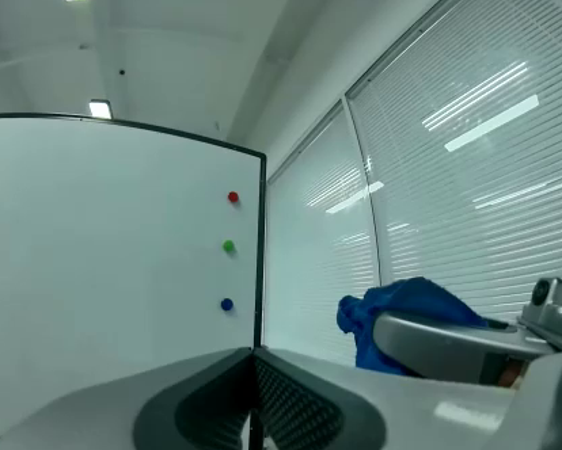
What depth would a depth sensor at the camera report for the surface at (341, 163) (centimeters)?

113.2 centimetres

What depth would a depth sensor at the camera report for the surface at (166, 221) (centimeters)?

43.6 centimetres

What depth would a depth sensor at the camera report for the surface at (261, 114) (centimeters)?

252.1 centimetres

